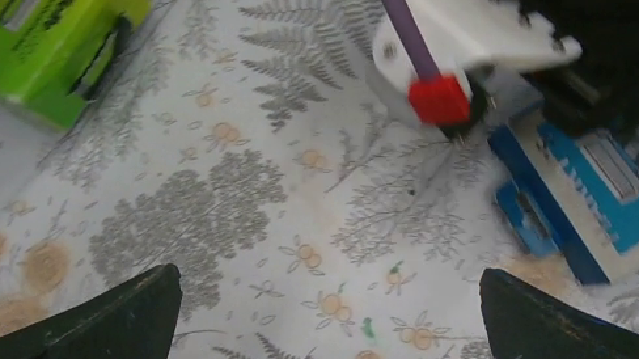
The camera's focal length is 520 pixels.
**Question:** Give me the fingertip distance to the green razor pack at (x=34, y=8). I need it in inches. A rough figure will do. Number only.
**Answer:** 10

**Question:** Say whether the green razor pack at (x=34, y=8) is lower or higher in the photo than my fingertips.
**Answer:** higher

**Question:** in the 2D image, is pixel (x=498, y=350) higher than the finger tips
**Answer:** no

